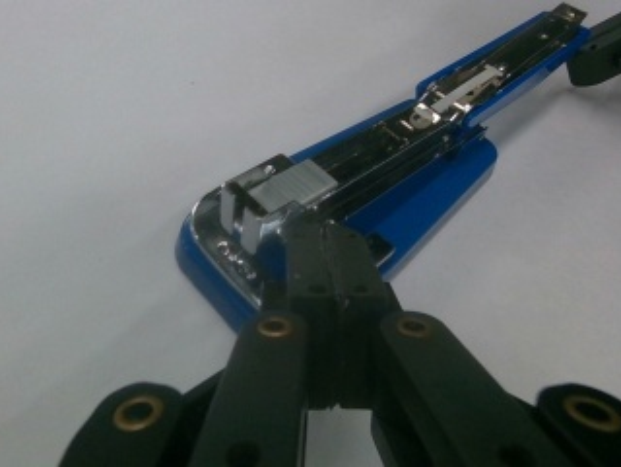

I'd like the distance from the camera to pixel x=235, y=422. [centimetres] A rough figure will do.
5 cm
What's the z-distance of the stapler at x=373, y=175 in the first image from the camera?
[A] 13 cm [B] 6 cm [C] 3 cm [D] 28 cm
[A]
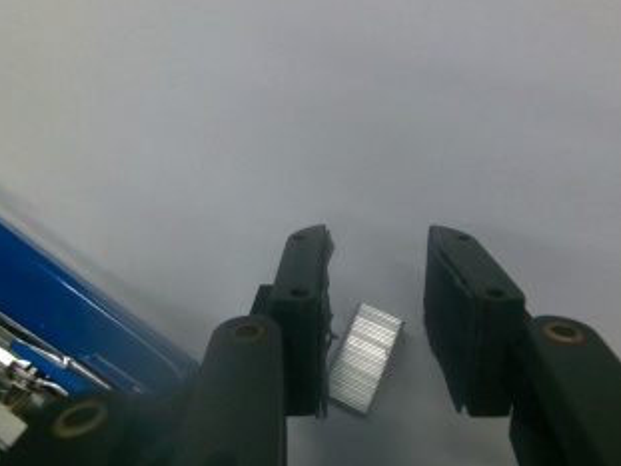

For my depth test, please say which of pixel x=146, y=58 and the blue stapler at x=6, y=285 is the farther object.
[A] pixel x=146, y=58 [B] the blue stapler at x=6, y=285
[A]
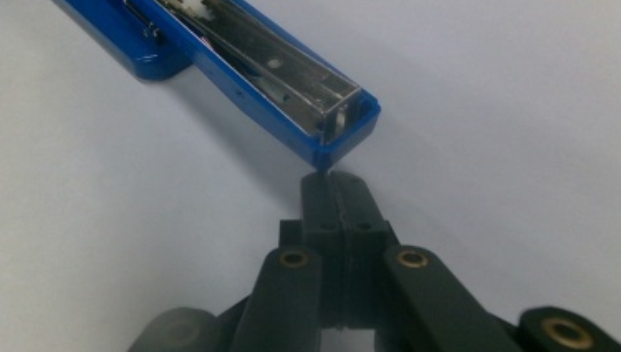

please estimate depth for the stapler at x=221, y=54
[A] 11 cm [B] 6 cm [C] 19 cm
[A]
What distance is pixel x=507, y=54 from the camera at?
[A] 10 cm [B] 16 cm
[B]
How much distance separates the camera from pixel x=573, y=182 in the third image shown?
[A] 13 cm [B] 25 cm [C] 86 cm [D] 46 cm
[A]
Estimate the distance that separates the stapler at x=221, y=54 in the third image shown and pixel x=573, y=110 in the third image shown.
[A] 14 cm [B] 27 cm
[A]
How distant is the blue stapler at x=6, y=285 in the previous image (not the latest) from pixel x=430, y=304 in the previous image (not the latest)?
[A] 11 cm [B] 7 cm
[A]
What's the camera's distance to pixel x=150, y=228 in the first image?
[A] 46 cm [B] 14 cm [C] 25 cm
[B]
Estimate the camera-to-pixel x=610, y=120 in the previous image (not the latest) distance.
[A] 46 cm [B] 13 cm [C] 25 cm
[B]
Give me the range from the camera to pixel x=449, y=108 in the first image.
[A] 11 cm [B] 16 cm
[B]
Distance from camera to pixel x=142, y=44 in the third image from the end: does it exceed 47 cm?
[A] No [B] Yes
[A]
